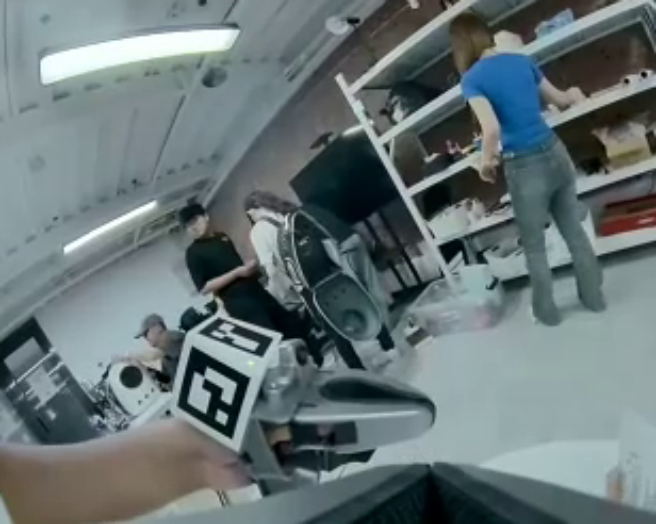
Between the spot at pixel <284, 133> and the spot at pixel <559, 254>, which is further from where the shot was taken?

spot at pixel <284, 133>

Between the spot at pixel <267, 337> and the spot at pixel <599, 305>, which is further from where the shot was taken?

spot at pixel <599, 305>

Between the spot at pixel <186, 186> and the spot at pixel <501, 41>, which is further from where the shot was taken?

spot at pixel <186, 186>

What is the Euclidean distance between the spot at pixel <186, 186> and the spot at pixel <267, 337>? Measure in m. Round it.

4.6

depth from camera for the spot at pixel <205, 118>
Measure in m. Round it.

3.4

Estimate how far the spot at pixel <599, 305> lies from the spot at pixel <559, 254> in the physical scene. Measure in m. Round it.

0.5

